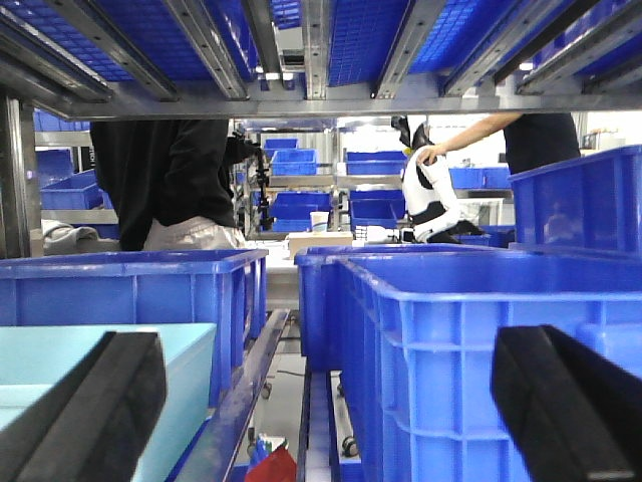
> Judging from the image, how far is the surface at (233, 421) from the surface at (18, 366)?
9.8 in.
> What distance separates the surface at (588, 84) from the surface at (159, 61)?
33.7 in.
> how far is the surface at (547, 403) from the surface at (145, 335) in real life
3.7 in.
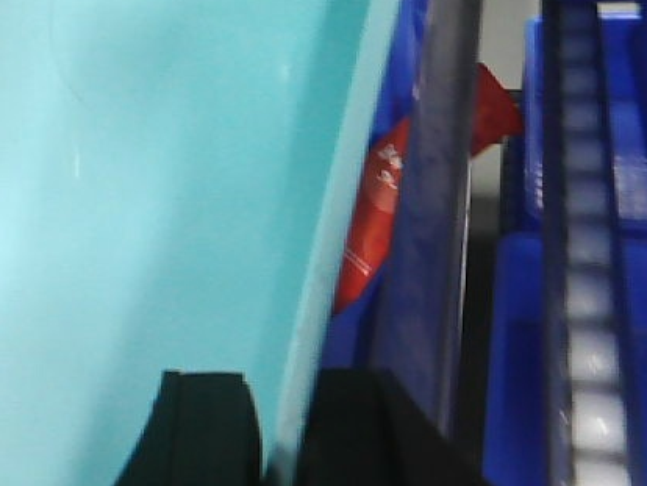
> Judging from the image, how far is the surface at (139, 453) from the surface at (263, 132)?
5.5 in.
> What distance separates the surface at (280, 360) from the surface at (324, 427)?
4.7 in.
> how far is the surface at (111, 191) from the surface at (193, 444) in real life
5.3 in.
